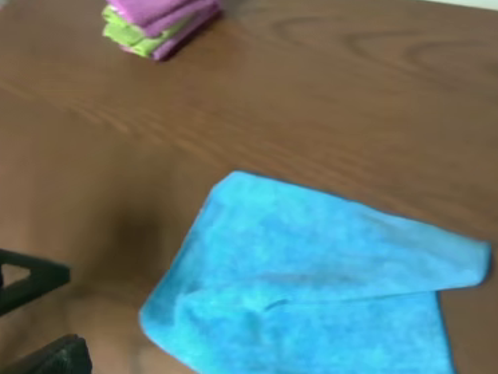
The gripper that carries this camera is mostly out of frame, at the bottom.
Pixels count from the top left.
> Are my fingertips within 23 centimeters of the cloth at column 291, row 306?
no
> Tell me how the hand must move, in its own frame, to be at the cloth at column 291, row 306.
left by 0.5 centimeters, down by 18.6 centimeters, forward by 26.7 centimeters
